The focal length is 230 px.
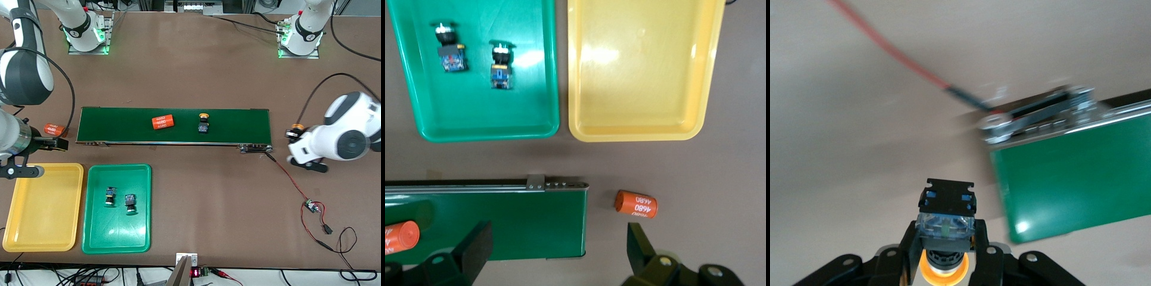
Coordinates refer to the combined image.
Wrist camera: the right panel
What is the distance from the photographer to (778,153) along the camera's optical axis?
0.959 feet

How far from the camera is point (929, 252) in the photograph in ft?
0.51

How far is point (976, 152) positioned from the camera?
312 millimetres

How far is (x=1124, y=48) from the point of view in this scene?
258 mm

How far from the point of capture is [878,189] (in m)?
0.33

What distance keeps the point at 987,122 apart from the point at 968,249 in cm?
12.6

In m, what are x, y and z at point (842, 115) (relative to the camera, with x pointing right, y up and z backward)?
(-0.143, 0.035, -0.274)

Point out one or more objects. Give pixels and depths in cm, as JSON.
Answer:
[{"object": "yellow-capped button", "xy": [945, 230], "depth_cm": 13.8}]

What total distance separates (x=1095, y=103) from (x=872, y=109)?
0.26m

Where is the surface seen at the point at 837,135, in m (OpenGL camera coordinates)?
(-0.156, 0.012, -0.286)

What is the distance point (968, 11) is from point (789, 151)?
27.5 cm

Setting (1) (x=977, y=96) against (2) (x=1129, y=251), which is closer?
(1) (x=977, y=96)

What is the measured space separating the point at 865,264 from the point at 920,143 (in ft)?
0.64

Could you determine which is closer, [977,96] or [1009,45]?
[1009,45]

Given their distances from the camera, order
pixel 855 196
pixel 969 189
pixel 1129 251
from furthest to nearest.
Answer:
pixel 1129 251, pixel 855 196, pixel 969 189

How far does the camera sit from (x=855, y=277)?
0.341 feet

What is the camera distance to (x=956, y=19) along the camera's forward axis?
234mm

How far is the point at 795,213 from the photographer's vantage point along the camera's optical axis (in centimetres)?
34.2
